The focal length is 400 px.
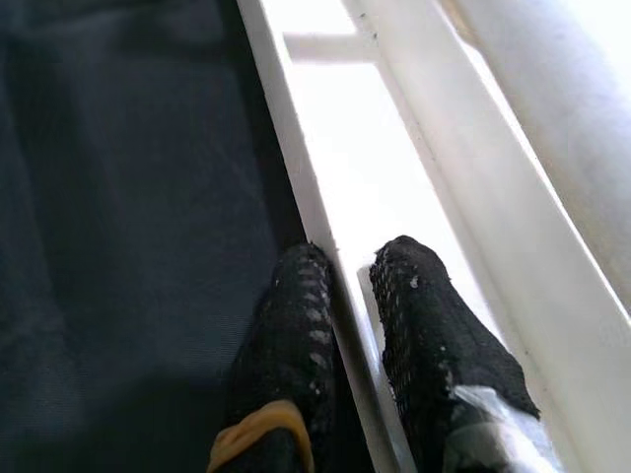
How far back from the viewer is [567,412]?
11.8cm

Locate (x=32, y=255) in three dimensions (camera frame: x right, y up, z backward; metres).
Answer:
(-0.077, -0.007, -0.108)

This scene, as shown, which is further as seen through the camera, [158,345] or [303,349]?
[158,345]

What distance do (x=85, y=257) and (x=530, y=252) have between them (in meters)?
0.136

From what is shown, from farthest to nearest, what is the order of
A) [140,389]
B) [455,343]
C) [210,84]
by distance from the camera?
[210,84], [140,389], [455,343]

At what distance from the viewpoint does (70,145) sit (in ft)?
0.403

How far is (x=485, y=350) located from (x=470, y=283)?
0.259ft

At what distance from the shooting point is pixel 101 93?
0.132 meters

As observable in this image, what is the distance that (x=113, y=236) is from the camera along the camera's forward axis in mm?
115

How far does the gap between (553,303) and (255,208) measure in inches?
3.99

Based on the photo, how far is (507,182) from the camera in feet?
0.418

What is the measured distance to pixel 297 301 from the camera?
0.071 metres

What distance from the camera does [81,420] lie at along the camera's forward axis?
96mm

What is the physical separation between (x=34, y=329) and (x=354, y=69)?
0.466ft

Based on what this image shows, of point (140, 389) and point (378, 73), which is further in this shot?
point (378, 73)

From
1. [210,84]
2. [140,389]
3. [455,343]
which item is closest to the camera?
[455,343]

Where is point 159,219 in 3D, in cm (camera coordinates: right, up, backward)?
(-4.7, 0.4, -11.9)

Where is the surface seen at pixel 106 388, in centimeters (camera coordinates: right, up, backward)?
(-5.2, -4.0, -10.0)

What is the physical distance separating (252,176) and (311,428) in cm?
8.9

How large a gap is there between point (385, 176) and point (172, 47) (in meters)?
0.090

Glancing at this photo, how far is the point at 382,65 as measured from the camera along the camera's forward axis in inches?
6.67

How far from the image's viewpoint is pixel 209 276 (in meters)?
0.116
